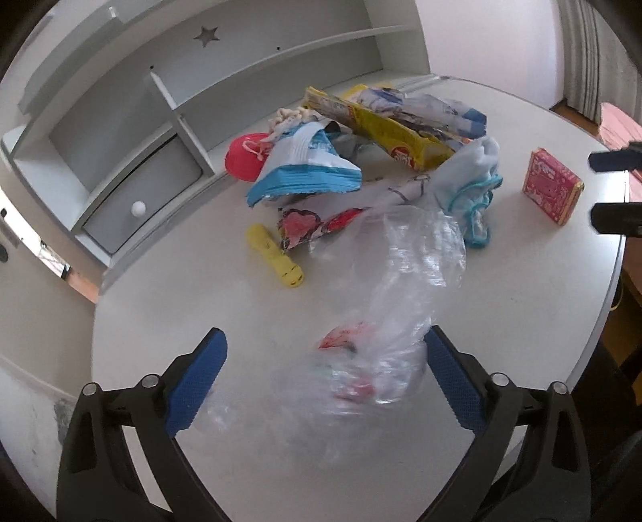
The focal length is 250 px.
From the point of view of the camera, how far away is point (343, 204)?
0.18 meters

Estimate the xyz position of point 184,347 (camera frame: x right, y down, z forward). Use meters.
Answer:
(-0.113, 0.070, 0.171)

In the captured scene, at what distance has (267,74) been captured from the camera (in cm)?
38.2

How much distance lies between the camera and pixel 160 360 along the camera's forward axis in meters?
0.17

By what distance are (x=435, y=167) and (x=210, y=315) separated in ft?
0.70

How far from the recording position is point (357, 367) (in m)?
0.09

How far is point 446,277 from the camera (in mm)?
108

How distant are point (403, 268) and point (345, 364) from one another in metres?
0.05

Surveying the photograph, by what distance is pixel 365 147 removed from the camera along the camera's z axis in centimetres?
25.3

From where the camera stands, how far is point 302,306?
0.16 m

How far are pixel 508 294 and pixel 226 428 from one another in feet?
0.65

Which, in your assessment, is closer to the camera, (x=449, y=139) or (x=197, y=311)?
(x=449, y=139)

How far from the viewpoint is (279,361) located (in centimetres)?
14.4

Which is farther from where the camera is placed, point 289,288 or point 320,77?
point 320,77

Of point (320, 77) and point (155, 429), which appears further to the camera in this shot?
point (320, 77)

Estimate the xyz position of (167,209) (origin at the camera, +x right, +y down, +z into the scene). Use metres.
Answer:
(-0.240, -0.080, 0.325)

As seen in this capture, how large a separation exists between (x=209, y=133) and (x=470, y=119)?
455 millimetres

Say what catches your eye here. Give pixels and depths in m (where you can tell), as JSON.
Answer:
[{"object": "light blue cloth", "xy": [473, 189], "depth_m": 0.125}, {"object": "yellow tube", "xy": [277, 257], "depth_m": 0.183}, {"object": "blue-and-white wrapper", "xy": [305, 169], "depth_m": 0.135}, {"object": "small drawer", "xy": [140, 197], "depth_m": 0.300}, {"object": "white table", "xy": [521, 289], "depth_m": 0.118}, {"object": "clear plastic bag", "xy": [401, 305]}]
